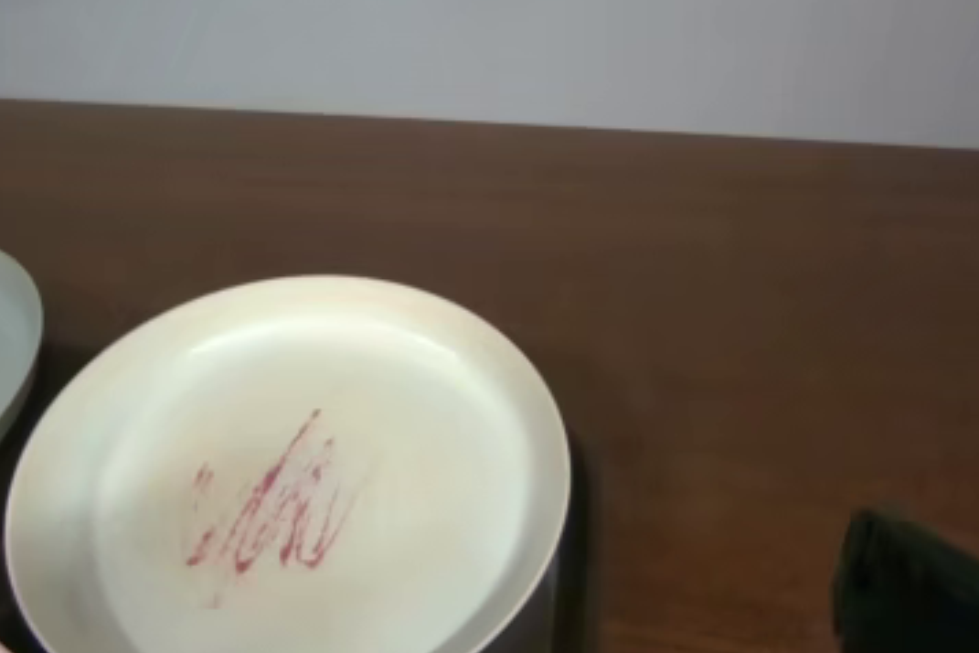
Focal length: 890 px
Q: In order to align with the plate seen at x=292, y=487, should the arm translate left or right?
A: Left.
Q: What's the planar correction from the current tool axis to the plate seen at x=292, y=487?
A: 40 millimeters to the left, 144 millimeters down.
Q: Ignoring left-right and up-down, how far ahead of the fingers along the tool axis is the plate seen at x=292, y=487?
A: 174 millimeters.
